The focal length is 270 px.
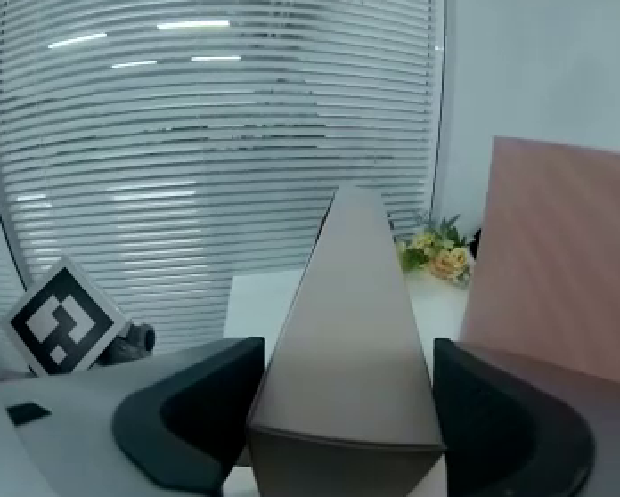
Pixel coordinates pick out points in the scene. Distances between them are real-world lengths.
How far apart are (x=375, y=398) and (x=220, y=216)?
55.8cm

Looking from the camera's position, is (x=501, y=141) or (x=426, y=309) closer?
(x=501, y=141)

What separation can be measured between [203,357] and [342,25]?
0.634 m

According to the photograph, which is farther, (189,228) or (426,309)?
(189,228)

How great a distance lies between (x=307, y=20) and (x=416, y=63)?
0.915ft

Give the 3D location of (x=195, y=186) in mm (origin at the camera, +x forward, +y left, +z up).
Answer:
(544, 243, 125)

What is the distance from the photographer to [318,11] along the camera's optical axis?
431 mm

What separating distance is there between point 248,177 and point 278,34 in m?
0.303

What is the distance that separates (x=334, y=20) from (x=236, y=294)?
0.610m

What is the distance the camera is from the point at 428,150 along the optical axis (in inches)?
23.92

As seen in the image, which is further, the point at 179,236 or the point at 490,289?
the point at 179,236

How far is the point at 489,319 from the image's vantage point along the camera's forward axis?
249 millimetres

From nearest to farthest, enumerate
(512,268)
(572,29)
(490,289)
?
(512,268)
(490,289)
(572,29)

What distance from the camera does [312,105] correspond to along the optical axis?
52.1cm

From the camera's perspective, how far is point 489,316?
251 mm

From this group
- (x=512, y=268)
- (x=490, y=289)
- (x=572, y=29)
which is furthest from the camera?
(x=572, y=29)

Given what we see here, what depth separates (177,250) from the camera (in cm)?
59.2

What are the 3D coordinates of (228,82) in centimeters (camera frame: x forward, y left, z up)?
(46.9, 16.9, 32.1)

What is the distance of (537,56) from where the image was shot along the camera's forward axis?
0.463 metres

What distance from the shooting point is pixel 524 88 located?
518 mm

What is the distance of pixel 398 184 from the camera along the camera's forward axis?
63.6 cm

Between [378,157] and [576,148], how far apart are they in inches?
20.05

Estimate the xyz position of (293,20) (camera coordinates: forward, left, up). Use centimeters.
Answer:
(43.3, 4.8, 45.5)
